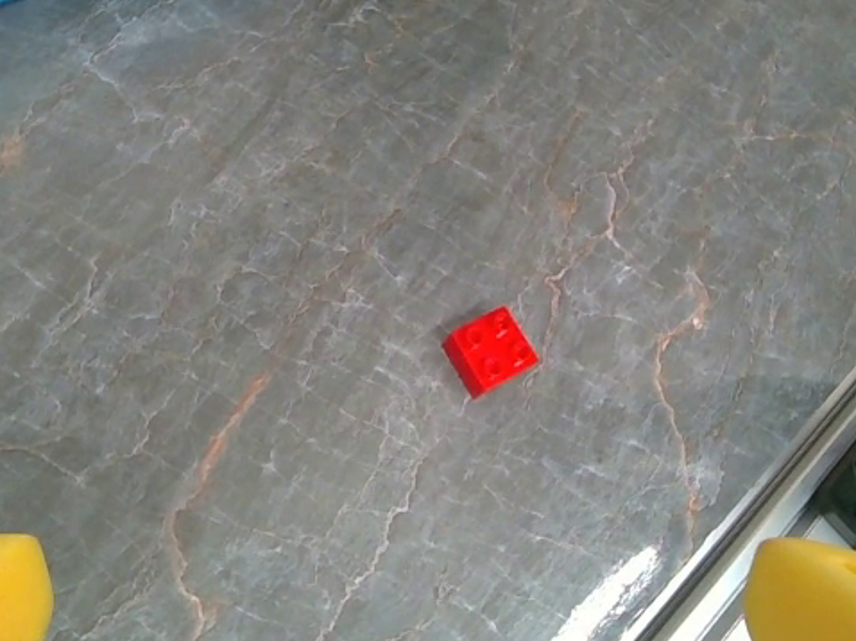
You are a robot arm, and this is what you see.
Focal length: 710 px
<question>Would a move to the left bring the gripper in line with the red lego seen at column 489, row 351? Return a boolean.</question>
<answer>False</answer>
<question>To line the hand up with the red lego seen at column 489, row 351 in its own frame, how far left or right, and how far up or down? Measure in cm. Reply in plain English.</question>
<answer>To center the red lego seen at column 489, row 351 on the tool axis, the gripper moves 4.3 centimetres to the right and 8.8 centimetres down.</answer>
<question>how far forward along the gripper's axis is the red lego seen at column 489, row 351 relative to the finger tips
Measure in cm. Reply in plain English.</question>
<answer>Along the gripper's pointing direction, the red lego seen at column 489, row 351 lies ahead of the fingertips by 21.8 centimetres.</answer>
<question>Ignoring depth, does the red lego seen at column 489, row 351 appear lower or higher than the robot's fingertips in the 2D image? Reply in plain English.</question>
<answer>The red lego seen at column 489, row 351 is higher in the 2D image.</answer>
